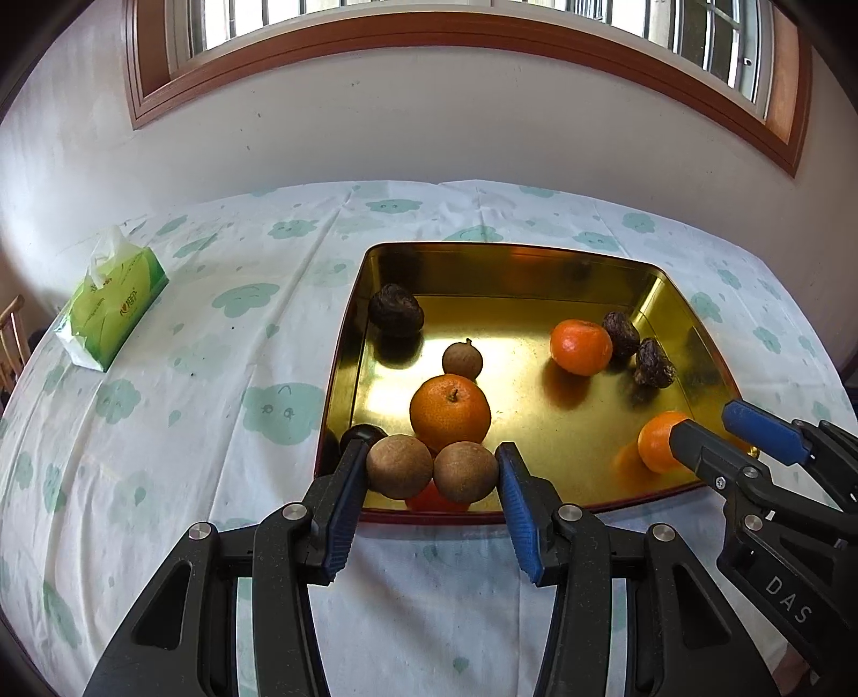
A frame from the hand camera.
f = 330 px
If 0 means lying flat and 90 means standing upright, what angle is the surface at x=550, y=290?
87 deg
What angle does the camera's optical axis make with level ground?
49 deg
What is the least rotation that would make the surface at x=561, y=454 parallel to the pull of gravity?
90 deg
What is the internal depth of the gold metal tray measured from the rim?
46 mm
